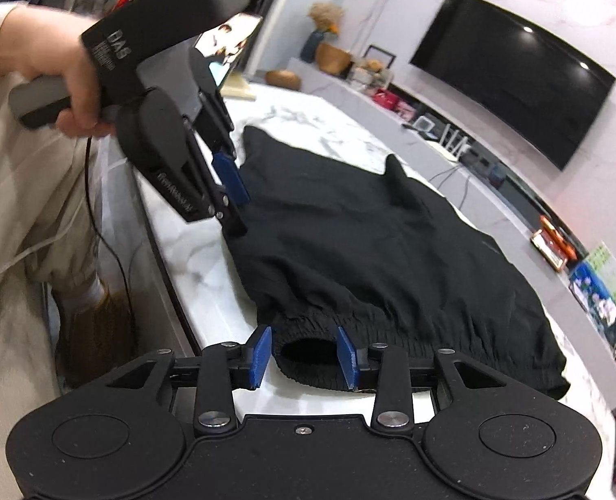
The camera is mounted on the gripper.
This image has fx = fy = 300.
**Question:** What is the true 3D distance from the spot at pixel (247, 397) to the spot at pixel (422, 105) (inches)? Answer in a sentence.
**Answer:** distance from the spot at pixel (247, 397) to the spot at pixel (422, 105) is roughly 81 inches

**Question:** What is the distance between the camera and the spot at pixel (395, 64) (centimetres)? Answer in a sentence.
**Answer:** From where the picture was taken, the spot at pixel (395, 64) is about 183 centimetres away.

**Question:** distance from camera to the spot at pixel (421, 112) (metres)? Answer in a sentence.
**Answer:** In this image, the depth of the spot at pixel (421, 112) is roughly 1.77 metres.

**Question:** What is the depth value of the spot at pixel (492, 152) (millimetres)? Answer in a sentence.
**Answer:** The spot at pixel (492, 152) appears at a camera distance of 1457 millimetres.

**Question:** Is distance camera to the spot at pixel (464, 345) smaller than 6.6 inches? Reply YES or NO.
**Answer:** NO.

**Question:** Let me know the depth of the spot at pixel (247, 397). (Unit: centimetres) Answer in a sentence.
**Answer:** The camera is separated from the spot at pixel (247, 397) by 15 centimetres.

